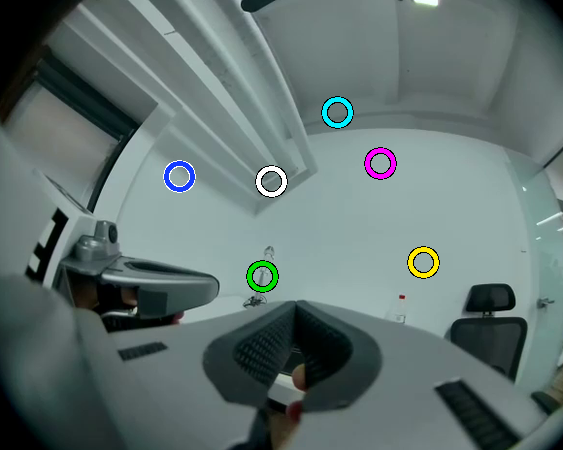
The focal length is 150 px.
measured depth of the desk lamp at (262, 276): 92.7 cm
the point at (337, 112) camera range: 161.5 cm
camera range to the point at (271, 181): 141.9 cm
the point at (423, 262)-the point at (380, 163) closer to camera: the point at (423, 262)
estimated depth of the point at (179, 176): 75.0 cm
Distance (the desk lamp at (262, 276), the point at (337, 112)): 216.1 cm
